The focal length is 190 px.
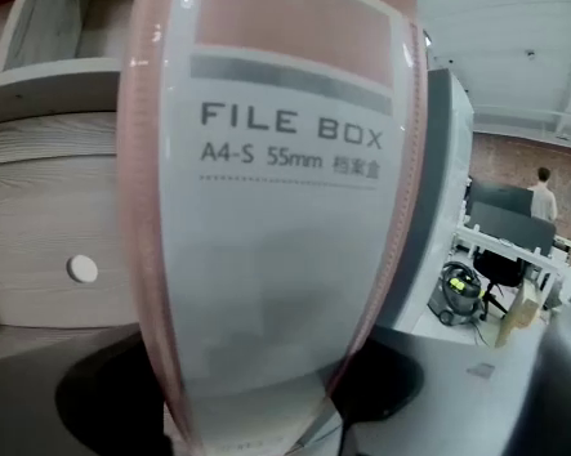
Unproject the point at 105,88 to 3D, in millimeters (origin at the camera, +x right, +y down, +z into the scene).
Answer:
(-138, -117, 93)

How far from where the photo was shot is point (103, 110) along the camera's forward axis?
0.138m

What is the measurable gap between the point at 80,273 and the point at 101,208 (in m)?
0.111

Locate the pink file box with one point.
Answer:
[268,200]

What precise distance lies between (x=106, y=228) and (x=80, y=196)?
0.186ft

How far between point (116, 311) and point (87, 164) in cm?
23.3

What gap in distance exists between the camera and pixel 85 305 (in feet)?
0.635

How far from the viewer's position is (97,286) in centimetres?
20.1

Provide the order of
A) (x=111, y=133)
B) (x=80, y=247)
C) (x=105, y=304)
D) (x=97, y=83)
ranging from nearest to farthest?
(x=97, y=83) → (x=111, y=133) → (x=80, y=247) → (x=105, y=304)

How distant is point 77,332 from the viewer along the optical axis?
0.614 feet

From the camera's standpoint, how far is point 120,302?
22.7 centimetres

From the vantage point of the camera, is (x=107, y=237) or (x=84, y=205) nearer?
(x=84, y=205)

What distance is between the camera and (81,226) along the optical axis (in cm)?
17.2

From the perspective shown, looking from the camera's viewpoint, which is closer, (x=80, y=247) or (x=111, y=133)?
(x=111, y=133)

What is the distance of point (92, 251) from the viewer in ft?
0.618

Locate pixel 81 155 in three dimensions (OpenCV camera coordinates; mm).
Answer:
(-240, -92, 147)

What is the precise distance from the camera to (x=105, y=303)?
212mm

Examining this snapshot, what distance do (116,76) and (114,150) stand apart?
122mm
